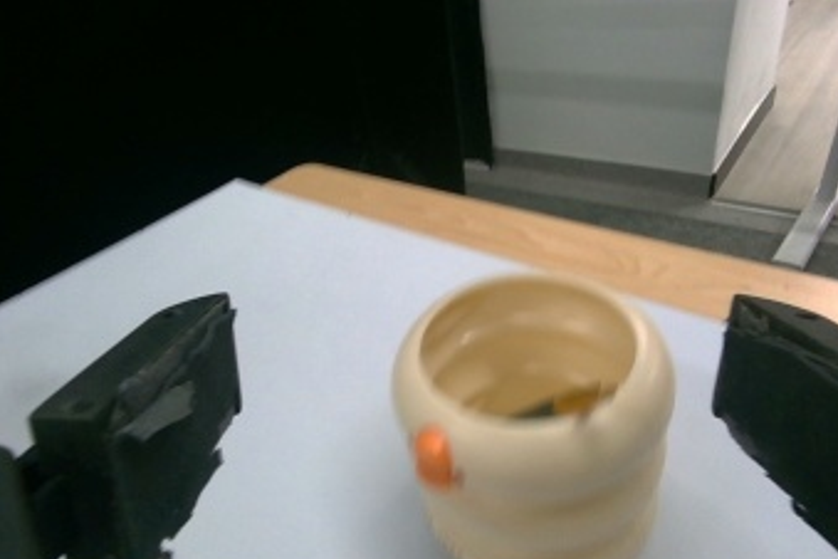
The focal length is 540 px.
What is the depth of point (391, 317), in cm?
38.1
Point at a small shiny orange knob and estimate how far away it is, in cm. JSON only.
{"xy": [433, 456], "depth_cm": 17.2}
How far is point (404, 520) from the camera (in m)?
0.255
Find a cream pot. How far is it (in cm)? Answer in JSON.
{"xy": [535, 431], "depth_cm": 16.6}
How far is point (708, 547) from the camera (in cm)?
21.9
